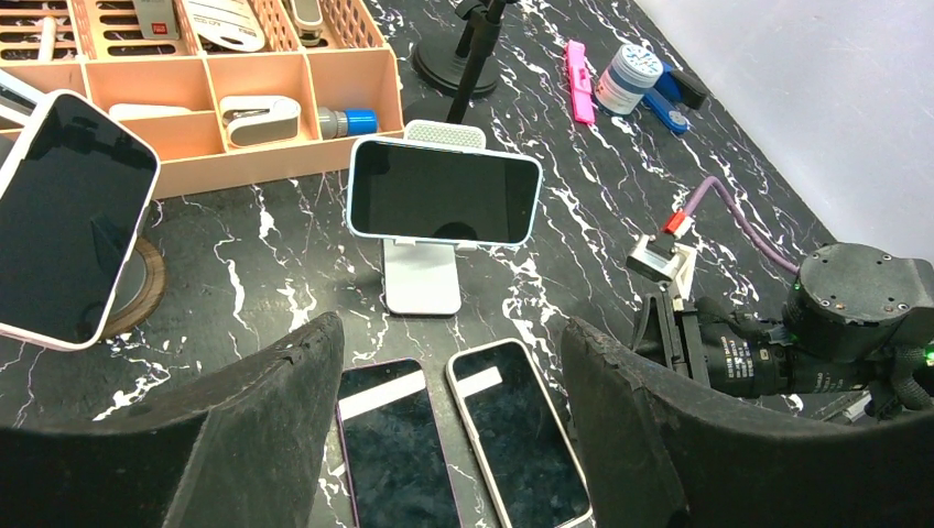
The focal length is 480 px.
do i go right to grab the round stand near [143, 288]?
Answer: no
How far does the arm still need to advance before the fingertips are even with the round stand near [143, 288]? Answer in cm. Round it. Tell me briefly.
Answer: The gripper's remaining advance to be level with the round stand near [143, 288] is 13 cm.
